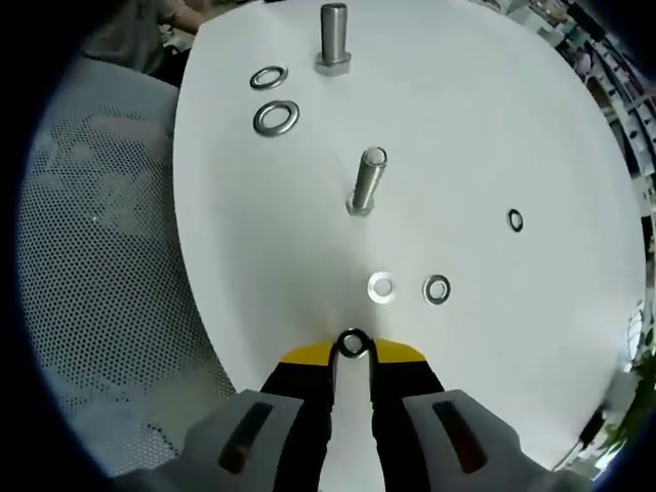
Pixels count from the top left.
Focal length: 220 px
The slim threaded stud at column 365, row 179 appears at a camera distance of 88 mm.
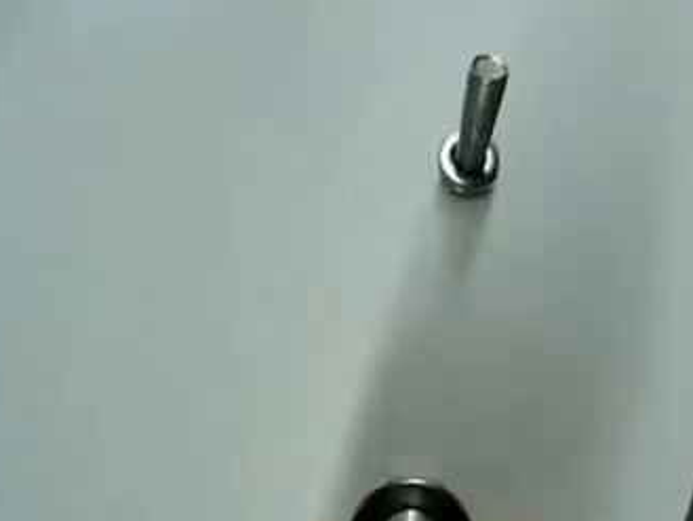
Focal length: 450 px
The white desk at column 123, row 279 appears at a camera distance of 170 mm.
